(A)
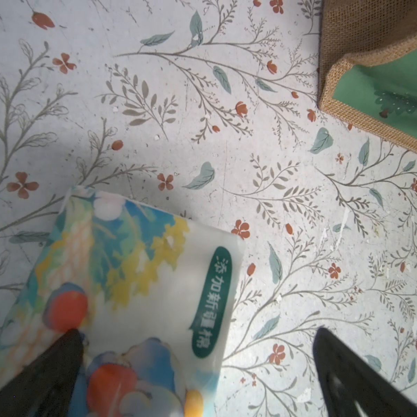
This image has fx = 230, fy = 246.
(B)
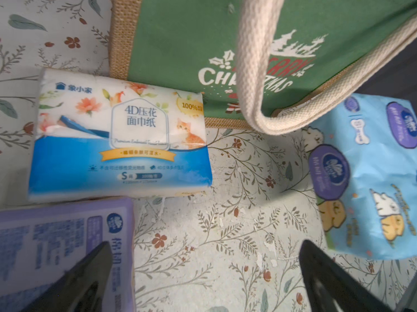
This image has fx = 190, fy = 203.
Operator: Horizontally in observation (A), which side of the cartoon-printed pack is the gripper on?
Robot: right
